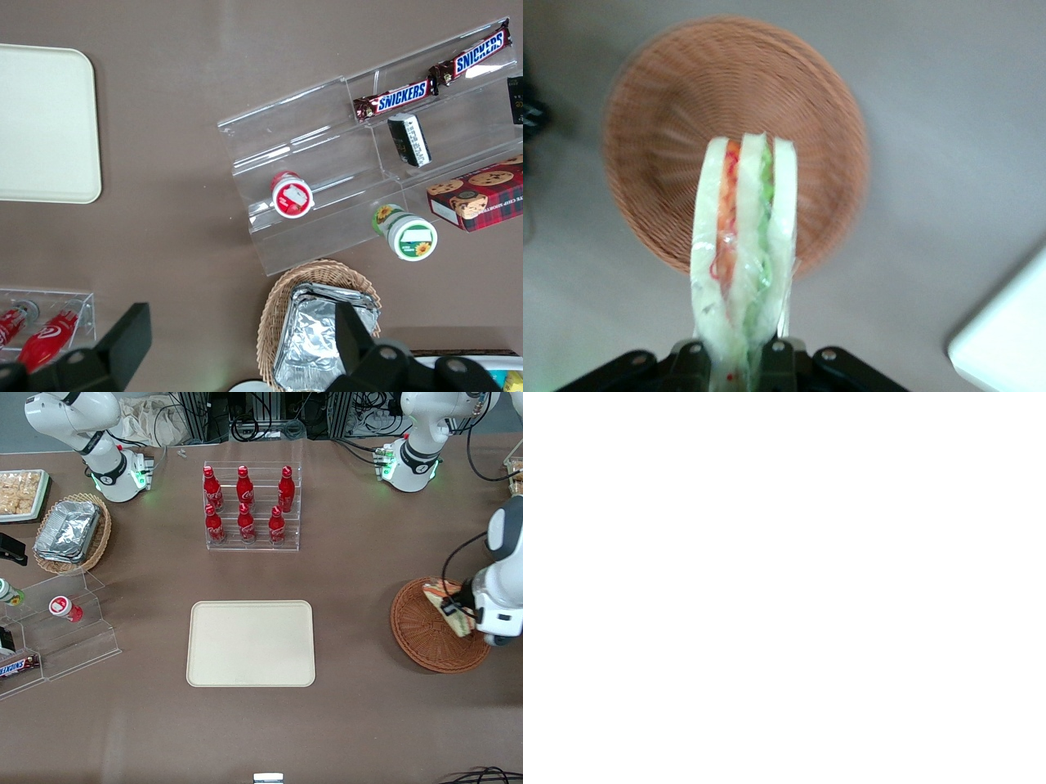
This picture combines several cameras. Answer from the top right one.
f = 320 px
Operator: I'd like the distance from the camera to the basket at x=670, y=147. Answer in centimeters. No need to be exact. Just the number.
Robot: 39
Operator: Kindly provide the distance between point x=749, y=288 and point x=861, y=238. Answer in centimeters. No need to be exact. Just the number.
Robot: 30
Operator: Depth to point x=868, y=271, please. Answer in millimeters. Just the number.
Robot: 419
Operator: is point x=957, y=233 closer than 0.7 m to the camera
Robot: yes
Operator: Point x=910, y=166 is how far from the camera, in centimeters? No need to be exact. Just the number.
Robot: 38
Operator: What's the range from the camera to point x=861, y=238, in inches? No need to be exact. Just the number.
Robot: 16
